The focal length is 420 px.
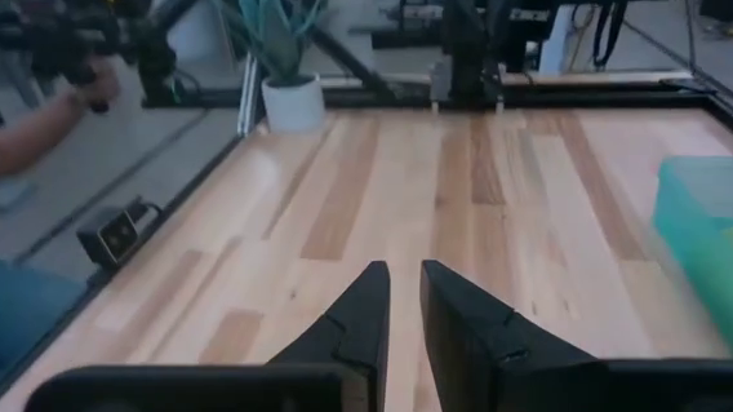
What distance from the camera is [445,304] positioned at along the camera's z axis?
8.0 centimetres

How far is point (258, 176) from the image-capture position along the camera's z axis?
57.8 centimetres

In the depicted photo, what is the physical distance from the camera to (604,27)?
1.229 meters

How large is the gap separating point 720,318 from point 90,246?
0.564 meters

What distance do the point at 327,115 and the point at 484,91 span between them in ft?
0.889

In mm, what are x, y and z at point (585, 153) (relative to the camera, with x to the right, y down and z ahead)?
(294, -71, 562)

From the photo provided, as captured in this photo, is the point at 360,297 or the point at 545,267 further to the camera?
the point at 545,267

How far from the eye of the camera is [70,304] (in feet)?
1.306

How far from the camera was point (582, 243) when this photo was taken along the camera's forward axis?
415 mm

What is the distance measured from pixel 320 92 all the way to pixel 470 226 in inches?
14.83

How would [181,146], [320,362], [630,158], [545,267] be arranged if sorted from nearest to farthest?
[320,362] < [545,267] < [630,158] < [181,146]

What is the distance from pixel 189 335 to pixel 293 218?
6.89 inches

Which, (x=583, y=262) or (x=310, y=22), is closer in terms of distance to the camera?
(x=583, y=262)

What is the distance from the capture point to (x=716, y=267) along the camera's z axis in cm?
33.2

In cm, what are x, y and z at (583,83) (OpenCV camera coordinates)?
(38.1, -21.5, 73.1)

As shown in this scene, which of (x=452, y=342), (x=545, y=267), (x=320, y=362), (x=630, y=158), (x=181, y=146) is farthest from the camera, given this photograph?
(x=181, y=146)

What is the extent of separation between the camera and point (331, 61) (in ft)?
2.534

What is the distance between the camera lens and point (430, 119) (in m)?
0.691

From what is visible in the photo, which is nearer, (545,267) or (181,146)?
(545,267)

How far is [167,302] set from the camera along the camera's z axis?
15.37 inches

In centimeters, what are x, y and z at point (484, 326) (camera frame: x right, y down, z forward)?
(1.9, 2.0, 6.9)

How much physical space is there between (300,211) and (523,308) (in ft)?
0.882

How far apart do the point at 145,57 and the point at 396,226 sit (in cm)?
63.2
